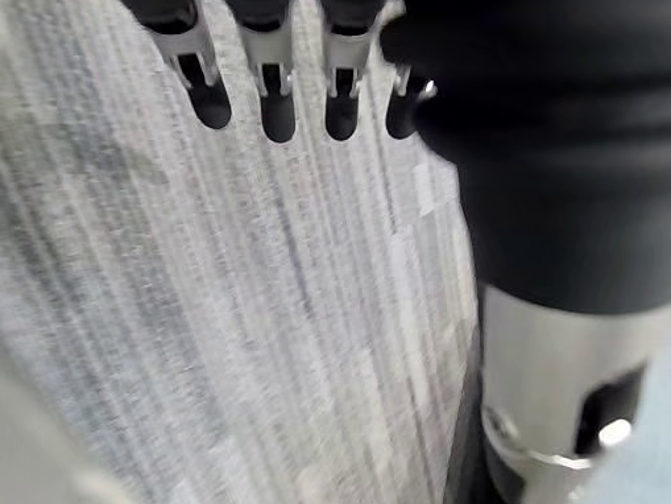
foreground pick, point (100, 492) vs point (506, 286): Point (506, 286)
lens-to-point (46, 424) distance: 23 cm
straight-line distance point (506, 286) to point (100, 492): 30 cm
